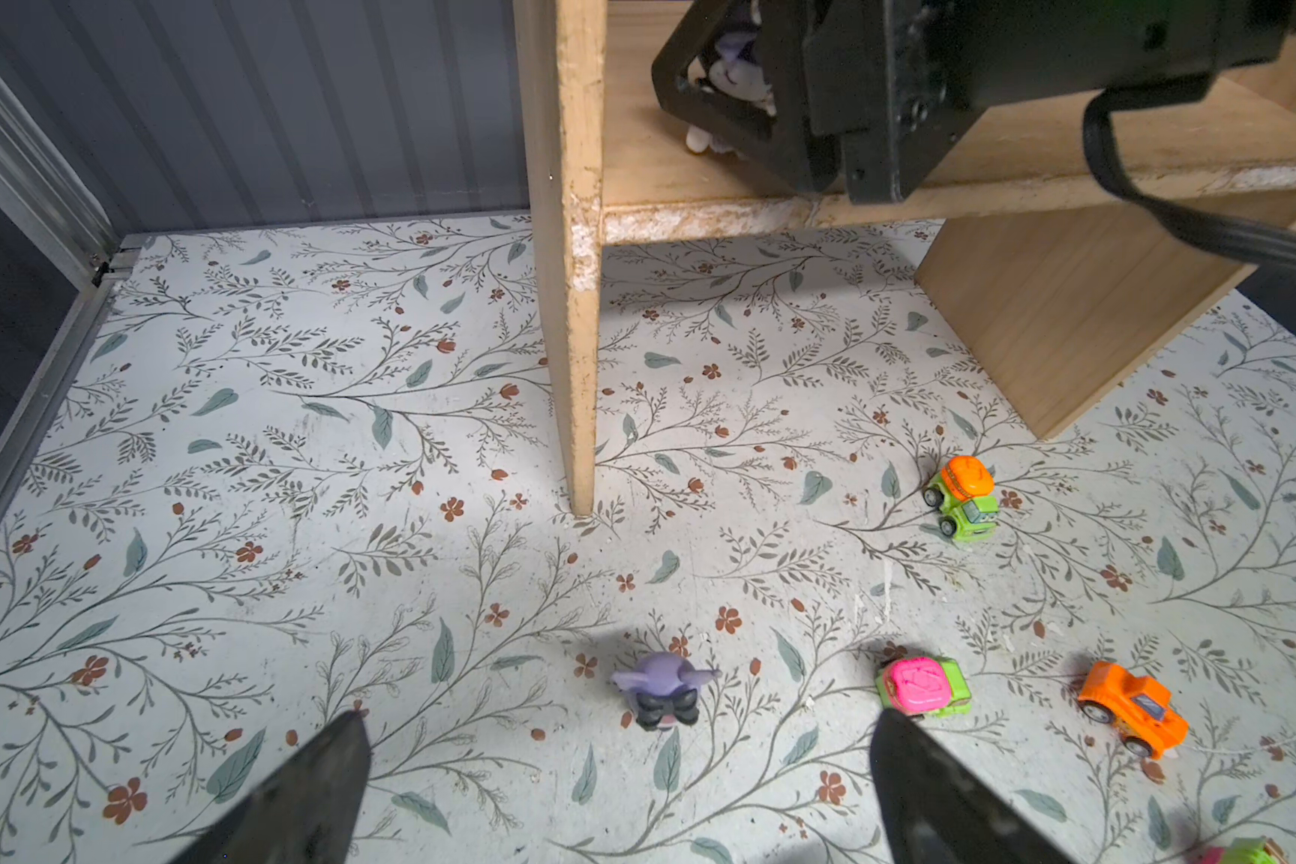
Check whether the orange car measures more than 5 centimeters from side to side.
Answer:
nope
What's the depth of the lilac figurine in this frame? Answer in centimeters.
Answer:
25
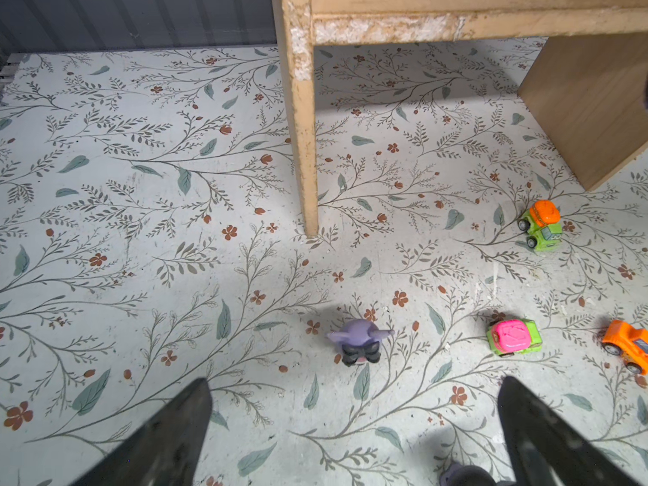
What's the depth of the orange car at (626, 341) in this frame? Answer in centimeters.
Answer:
28
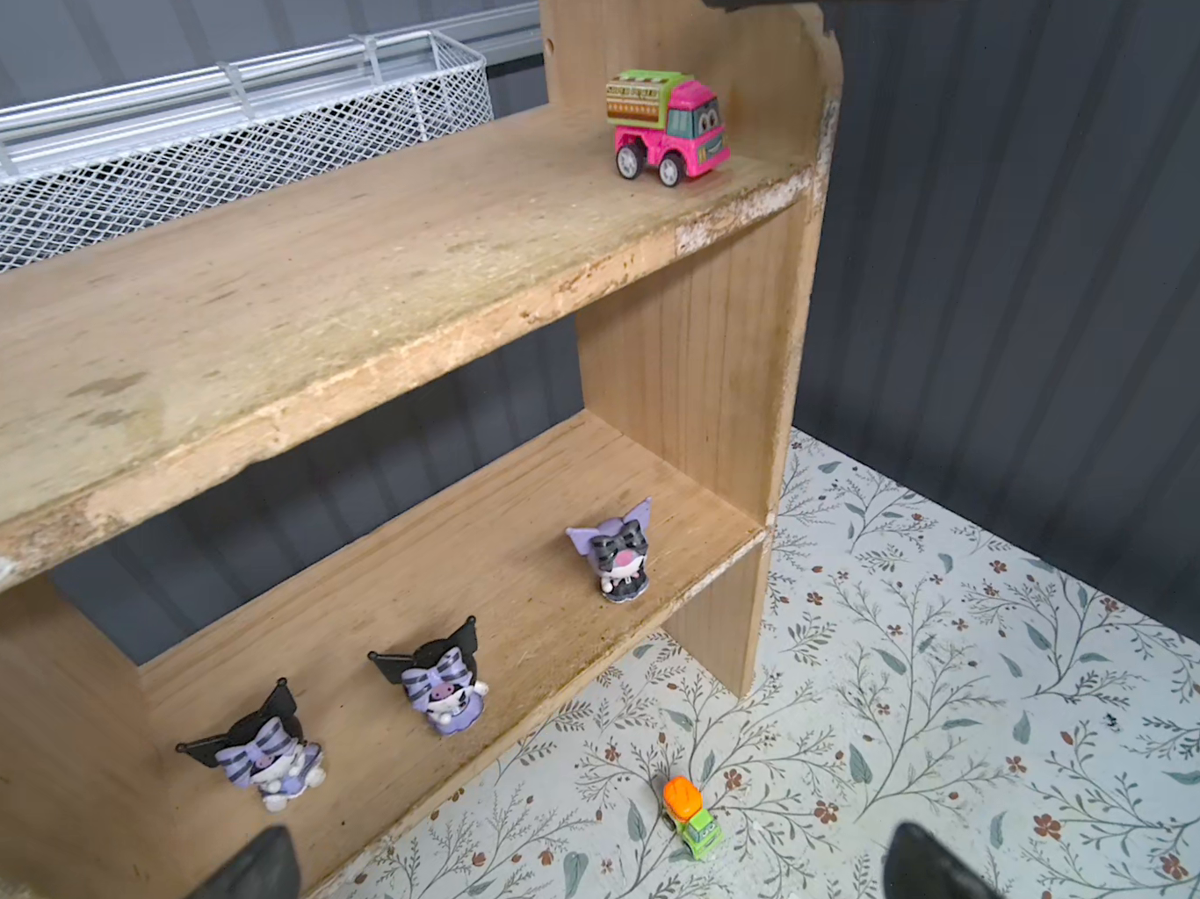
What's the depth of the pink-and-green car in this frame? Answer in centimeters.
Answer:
24
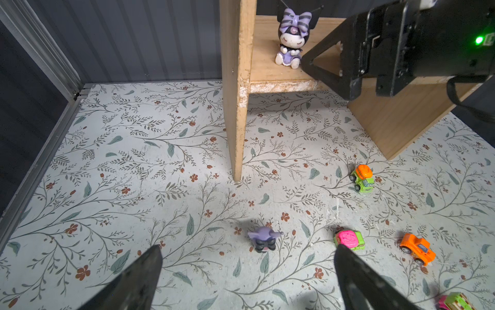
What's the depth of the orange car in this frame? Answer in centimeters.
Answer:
30
